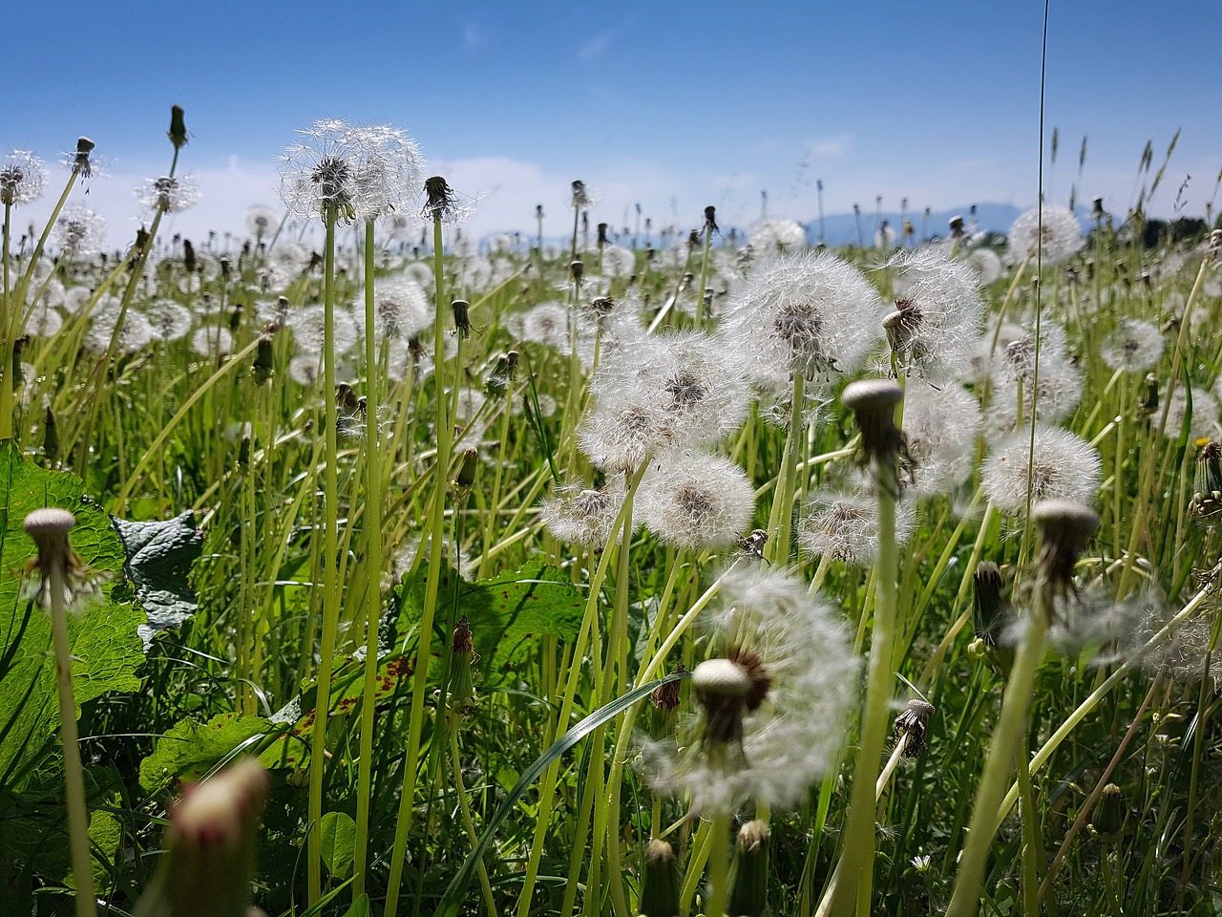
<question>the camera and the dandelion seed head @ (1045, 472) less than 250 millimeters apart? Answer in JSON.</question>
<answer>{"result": false}</answer>
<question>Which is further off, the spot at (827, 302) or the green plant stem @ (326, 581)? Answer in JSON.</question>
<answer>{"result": "spot at (827, 302)"}</answer>
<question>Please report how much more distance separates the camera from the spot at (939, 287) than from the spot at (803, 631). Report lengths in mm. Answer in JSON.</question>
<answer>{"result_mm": 149}</answer>
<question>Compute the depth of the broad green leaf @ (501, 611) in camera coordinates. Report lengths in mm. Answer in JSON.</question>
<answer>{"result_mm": 576}</answer>
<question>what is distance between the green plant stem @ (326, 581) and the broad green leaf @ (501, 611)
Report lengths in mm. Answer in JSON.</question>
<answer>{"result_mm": 158}</answer>
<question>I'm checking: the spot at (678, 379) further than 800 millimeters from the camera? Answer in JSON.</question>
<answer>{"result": false}</answer>
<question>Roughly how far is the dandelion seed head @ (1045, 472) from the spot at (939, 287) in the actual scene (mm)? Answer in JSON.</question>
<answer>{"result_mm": 111}</answer>
